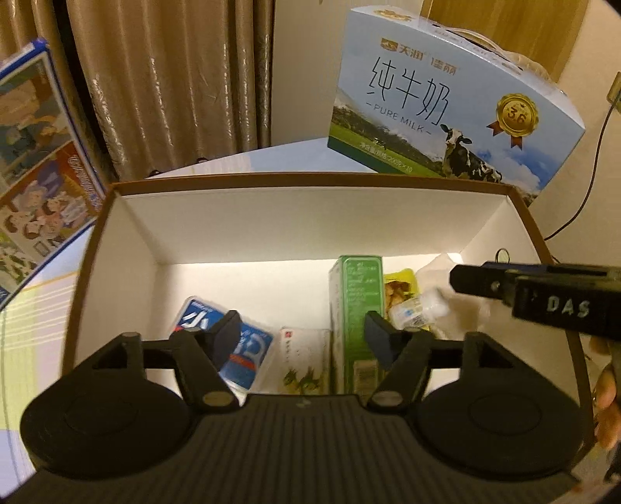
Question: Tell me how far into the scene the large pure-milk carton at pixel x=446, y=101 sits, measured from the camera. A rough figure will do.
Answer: Looks like 10 inches.

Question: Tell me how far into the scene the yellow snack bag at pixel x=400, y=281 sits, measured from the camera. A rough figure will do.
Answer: Looks like 10 inches.

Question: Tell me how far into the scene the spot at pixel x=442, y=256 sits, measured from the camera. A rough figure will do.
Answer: Looks like 11 inches.

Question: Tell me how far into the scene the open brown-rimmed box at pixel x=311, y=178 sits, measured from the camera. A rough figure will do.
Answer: Looks like 8 inches.

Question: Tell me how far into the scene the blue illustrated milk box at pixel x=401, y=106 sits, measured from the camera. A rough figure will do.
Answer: Looks like 11 inches.

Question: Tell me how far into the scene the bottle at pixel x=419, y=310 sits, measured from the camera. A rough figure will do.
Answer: Looks like 8 inches.

